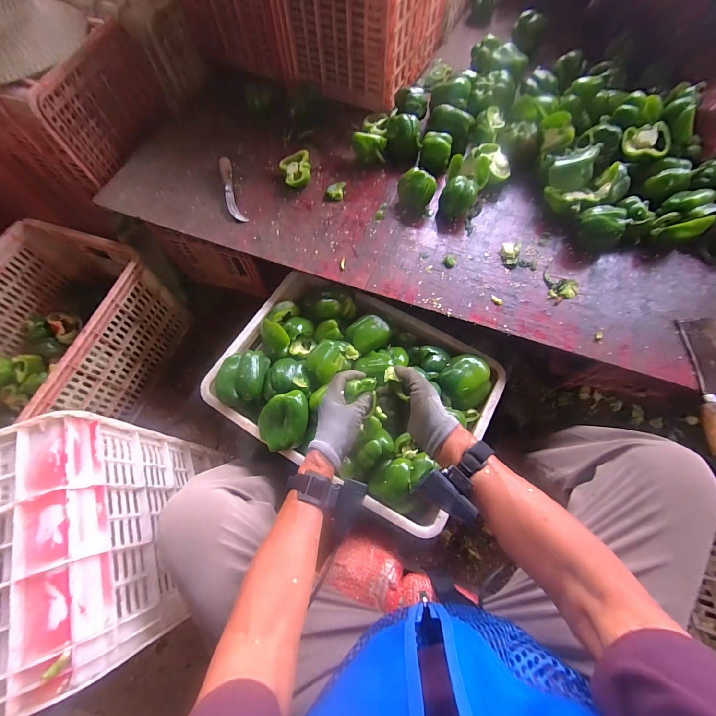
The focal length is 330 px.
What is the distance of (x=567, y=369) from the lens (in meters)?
0.912

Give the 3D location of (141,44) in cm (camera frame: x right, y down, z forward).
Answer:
(-60.2, -87.3, 90.9)

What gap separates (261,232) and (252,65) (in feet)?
2.047

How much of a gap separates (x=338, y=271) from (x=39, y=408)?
0.682 metres

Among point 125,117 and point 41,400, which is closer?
point 41,400

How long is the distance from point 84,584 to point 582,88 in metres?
1.217

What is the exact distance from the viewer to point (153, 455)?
0.563m

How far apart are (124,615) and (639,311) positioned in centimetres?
93.6

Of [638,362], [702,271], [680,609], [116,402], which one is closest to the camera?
[680,609]

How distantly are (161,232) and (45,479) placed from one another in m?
0.728

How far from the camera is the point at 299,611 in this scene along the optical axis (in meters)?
0.345

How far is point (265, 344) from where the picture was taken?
68.3 centimetres

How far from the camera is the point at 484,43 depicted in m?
0.895

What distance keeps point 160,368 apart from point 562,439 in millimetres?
1079

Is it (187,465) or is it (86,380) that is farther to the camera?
(86,380)

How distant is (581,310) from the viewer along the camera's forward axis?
0.631 meters

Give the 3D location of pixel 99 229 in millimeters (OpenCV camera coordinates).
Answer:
(-893, -446, 1134)

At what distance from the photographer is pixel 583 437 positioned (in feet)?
1.988

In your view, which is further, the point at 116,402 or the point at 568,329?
the point at 116,402

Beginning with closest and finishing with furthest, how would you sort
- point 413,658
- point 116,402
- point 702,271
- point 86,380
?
point 413,658 → point 702,271 → point 86,380 → point 116,402

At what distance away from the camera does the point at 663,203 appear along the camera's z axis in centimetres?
66.6

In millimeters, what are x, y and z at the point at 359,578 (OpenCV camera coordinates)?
(3, 354, 528)

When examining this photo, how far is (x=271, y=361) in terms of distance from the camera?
0.670 meters
